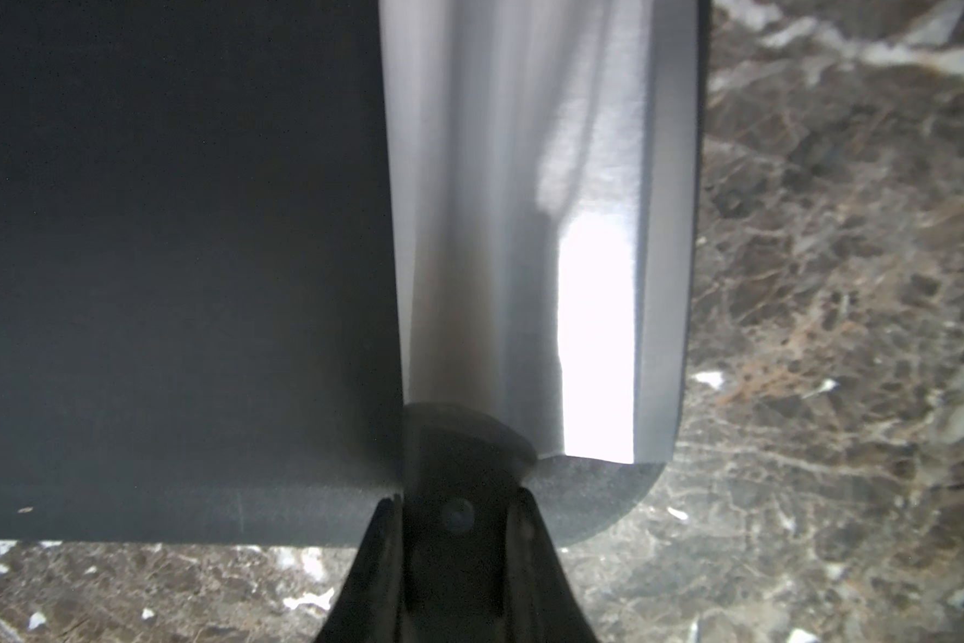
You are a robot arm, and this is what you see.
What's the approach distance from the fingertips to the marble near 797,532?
0.008 m
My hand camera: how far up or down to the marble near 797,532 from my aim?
down: 0.019 m
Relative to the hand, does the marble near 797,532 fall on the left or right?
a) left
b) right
b)
